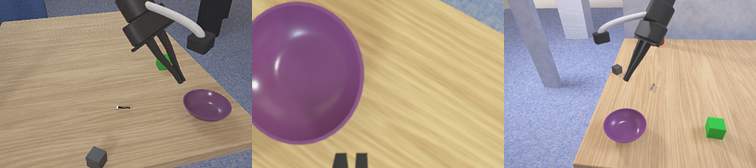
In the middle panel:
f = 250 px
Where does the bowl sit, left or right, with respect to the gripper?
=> left
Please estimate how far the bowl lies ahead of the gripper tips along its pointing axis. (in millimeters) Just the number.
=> 121
